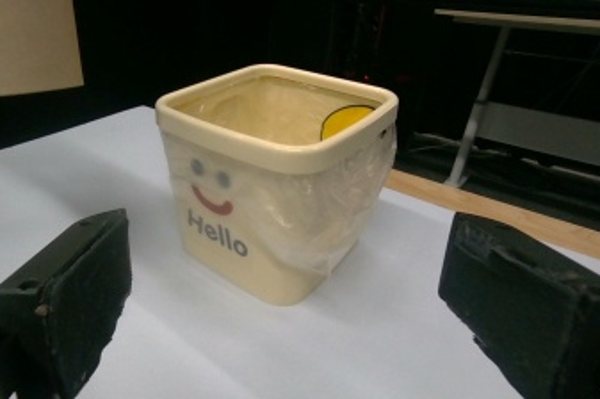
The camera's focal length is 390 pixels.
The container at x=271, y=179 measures 6.6 inches across.
